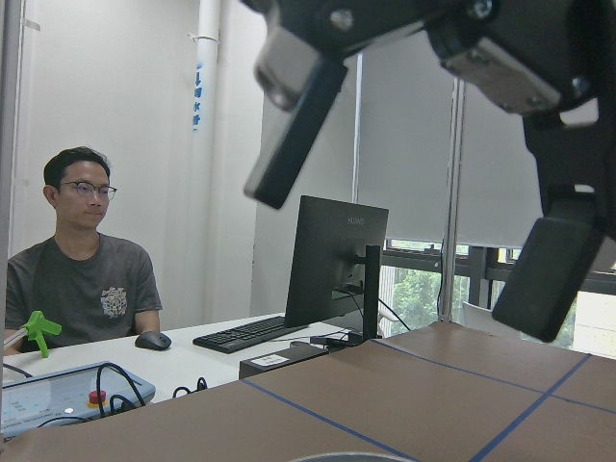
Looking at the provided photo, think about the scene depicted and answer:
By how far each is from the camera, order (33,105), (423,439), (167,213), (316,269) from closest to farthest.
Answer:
(423,439), (316,269), (33,105), (167,213)

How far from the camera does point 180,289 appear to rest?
2.594 metres

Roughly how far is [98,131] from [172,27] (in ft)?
2.497

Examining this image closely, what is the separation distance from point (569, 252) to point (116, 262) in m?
1.488

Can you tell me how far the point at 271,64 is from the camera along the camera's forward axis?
0.100 meters

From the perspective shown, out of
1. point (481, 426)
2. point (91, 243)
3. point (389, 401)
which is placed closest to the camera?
point (481, 426)

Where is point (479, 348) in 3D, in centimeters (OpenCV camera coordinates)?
(42.4, 28.6, 110.2)

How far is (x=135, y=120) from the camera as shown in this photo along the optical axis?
240.9 cm

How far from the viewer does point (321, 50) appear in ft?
0.334

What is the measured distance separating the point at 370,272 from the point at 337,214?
19.3 cm

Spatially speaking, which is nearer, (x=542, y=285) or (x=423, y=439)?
(x=542, y=285)

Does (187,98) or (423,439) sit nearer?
(423,439)

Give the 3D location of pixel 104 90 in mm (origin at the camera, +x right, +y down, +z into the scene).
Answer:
(-1041, -727, 2284)

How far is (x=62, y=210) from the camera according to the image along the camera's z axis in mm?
1366

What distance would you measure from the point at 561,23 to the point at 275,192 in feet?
0.292

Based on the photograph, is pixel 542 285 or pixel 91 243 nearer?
pixel 542 285

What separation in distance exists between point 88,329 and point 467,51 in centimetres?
148.0

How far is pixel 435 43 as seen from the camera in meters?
0.119

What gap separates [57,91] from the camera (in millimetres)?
2124

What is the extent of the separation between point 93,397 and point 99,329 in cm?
62.3

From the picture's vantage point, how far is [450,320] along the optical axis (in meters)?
1.390

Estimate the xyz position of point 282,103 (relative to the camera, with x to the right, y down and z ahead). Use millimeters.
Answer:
(-6, -31, 106)

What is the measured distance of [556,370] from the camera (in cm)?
97.5
